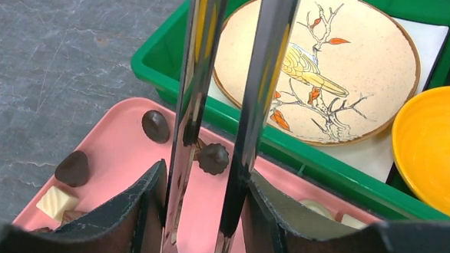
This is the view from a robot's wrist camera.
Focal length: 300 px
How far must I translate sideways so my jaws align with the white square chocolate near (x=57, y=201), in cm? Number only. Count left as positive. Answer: 13.4
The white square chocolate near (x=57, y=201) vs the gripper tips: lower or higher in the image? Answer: Lower.
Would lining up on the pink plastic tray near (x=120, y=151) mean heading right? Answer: No.
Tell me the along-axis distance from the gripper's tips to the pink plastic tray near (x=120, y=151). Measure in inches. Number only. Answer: 4.0
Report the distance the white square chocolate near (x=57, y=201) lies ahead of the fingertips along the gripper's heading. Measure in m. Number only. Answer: 0.046
